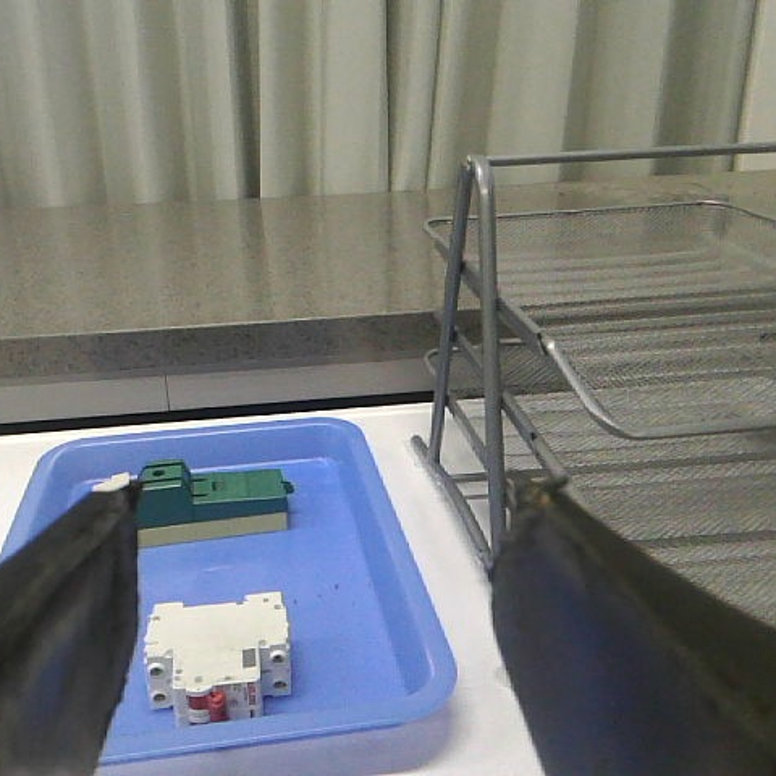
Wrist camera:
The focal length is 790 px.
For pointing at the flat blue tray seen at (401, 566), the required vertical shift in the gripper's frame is down.
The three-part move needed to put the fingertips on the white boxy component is 48 mm to the left, 221 mm down and 243 mm forward.
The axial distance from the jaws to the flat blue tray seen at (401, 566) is 318 mm.
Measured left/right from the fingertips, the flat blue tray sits 59 mm to the right.
